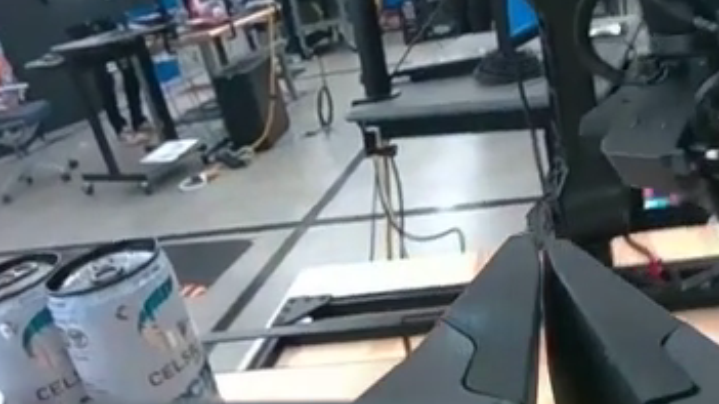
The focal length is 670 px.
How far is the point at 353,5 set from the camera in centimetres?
115.4

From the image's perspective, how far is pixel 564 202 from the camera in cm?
64.5

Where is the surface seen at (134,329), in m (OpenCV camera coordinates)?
(-0.105, 0.059, 0.344)

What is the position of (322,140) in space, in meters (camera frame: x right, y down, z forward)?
(-0.219, -0.394, 4.306)

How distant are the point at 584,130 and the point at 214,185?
3668 mm

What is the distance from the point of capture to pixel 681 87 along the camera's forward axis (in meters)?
0.352

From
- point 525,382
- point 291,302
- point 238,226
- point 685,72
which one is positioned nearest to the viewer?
point 525,382

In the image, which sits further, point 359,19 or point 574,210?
point 359,19

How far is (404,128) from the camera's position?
1146 mm

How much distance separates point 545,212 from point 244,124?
12.643ft

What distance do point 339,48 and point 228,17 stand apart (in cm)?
120.9

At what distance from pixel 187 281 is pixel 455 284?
91.64 inches

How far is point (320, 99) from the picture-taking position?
4.925 m

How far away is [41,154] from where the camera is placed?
5001 millimetres

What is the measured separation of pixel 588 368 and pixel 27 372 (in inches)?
13.85

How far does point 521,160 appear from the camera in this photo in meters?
3.366

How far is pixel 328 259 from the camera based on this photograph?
2.846 metres

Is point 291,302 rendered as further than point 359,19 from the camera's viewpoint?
No

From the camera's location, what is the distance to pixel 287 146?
437.2 centimetres

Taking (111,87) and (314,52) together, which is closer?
(111,87)

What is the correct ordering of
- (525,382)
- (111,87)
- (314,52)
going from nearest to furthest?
(525,382), (111,87), (314,52)

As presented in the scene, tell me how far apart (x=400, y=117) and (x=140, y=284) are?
83.1 centimetres

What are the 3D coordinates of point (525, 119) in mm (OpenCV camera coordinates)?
(261, -128, 1014)
